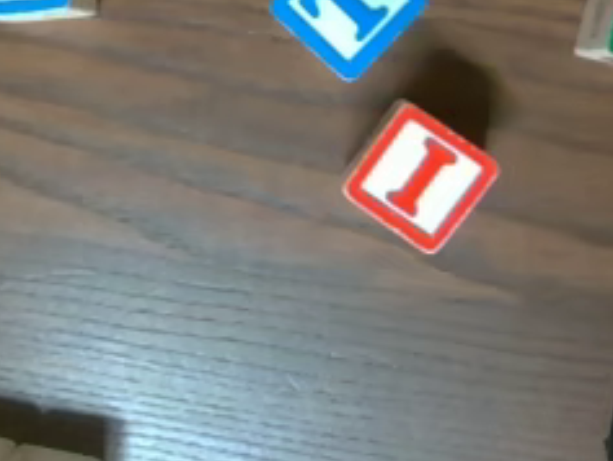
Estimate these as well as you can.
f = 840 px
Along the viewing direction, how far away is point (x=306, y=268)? approx. 26.2 cm
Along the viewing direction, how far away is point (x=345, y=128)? approx. 25.4 cm
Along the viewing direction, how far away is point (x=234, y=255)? approx. 26.2 cm
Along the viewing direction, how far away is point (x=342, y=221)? approx. 25.9 cm
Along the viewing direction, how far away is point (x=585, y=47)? approx. 23.5 cm
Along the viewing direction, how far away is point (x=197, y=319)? approx. 26.7 cm
